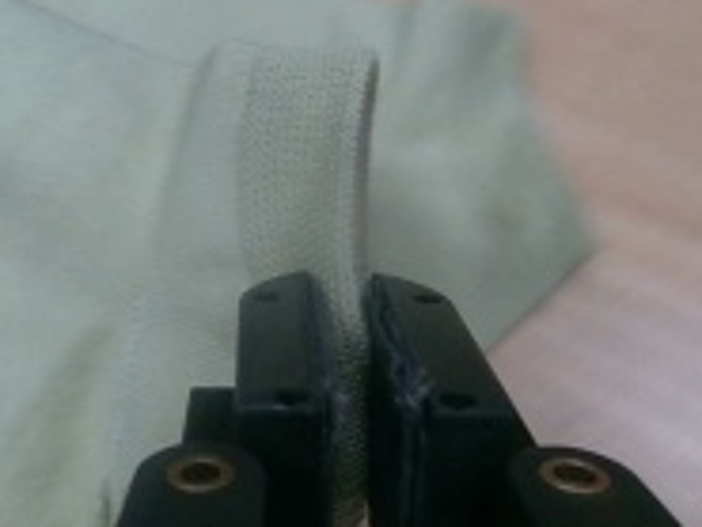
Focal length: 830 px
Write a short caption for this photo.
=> Black gripper at a pale garment's knit band
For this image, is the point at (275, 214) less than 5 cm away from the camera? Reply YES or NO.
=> NO.
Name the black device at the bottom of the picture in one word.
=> gripper
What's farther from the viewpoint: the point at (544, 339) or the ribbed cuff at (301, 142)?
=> The point at (544, 339).
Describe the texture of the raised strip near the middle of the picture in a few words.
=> fine ribbed knit
